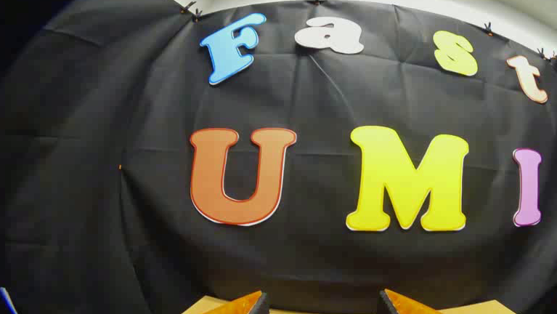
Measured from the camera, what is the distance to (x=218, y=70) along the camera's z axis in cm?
72.5

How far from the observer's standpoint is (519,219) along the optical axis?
0.398 metres

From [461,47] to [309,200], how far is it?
0.830 m

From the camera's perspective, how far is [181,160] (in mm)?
687

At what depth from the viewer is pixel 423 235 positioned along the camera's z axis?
1.613 ft

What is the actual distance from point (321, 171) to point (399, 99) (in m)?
0.328

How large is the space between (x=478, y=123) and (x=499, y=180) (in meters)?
0.212

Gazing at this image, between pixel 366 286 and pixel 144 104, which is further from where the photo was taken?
pixel 144 104

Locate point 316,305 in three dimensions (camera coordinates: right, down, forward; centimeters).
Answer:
(9.1, 49.1, 54.5)

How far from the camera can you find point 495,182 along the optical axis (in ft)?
1.511

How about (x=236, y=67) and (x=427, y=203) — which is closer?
(x=427, y=203)

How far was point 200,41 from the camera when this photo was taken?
2.562ft

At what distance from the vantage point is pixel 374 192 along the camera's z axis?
537 mm

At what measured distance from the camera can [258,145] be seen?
0.644m

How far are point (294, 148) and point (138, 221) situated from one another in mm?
596

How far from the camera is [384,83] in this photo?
1.980ft

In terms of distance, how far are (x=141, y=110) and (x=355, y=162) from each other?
75.9cm

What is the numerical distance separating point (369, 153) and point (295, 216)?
267 millimetres

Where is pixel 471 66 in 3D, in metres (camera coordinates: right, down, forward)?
(0.625, -0.413, 0.548)

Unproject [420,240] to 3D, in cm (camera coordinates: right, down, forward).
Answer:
(37.1, 24.1, 49.1)
